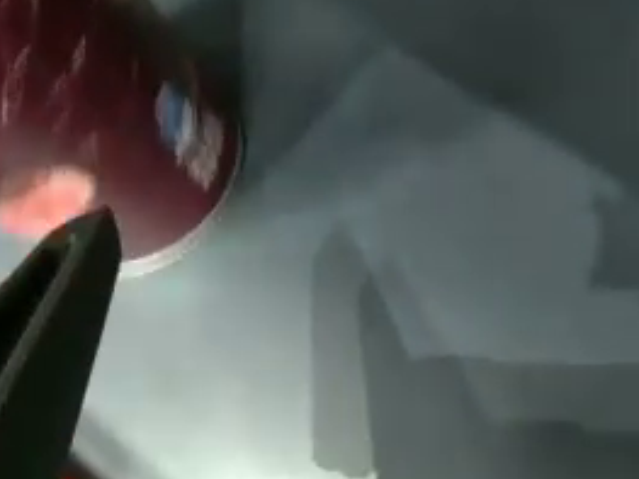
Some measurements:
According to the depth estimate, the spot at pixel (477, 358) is 0.21 m from the camera.
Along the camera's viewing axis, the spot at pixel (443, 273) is 0.22 m out.
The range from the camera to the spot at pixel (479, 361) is 0.21 m.
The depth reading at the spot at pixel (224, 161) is 0.23 m.
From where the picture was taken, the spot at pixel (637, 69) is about 0.22 m away.
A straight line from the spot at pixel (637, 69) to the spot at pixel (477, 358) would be 0.10 m long.
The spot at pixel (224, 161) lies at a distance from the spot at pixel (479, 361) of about 0.09 m.
